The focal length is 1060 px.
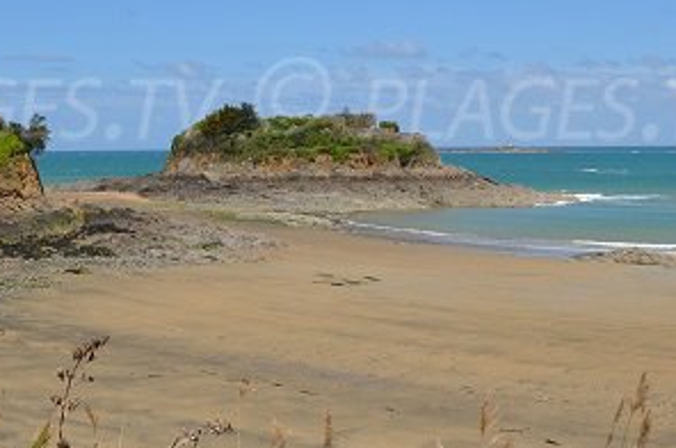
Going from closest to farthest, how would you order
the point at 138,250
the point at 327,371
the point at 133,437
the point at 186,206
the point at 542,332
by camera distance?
the point at 133,437
the point at 327,371
the point at 542,332
the point at 138,250
the point at 186,206

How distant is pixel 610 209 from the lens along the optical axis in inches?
2468

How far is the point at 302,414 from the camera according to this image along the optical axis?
13.0m

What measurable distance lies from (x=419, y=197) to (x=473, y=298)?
49.0 m

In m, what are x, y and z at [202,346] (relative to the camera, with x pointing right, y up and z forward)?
(-2.26, -2.03, 17.84)

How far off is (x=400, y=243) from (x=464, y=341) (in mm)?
22988

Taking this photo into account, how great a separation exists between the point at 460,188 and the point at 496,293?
52733 mm

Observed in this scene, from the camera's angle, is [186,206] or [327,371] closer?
[327,371]

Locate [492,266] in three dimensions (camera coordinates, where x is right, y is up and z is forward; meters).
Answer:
(4.59, -1.25, 31.44)

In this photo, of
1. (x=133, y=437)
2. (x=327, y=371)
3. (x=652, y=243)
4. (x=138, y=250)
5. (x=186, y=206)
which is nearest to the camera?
(x=133, y=437)

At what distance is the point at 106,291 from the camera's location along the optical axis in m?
24.0

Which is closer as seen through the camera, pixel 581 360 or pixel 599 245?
pixel 581 360

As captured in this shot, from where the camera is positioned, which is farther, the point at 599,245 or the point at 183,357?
the point at 599,245

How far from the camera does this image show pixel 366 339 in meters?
18.7

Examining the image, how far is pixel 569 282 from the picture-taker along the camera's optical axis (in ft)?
90.3

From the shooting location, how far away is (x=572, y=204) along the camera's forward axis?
69.0 meters

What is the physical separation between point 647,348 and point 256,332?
6.84 metres

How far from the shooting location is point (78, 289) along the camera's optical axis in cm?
2424

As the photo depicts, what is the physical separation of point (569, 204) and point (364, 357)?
5417cm

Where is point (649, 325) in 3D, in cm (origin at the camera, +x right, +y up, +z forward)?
(598, -194, 2029)

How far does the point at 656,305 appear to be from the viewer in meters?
23.3

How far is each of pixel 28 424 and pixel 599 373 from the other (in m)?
8.18

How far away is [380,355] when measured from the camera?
17.3m
